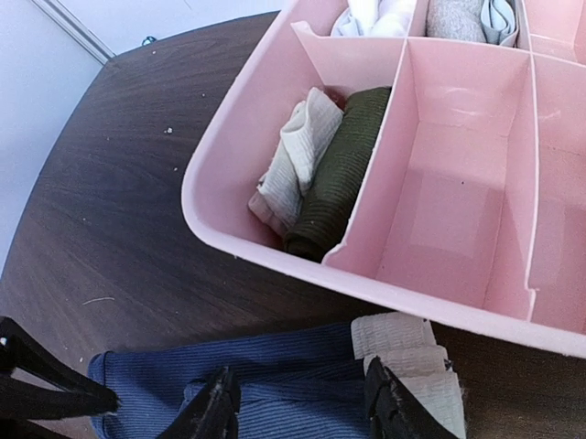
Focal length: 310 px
(1) Sliding the pink tray at x=464, y=238 straight sideways out of the frame, which way is the longer trip, right or left?
Solution: left
(2) Which side of the frame, right or left, holds the navy cloth at x=149, y=381?
Solution: left
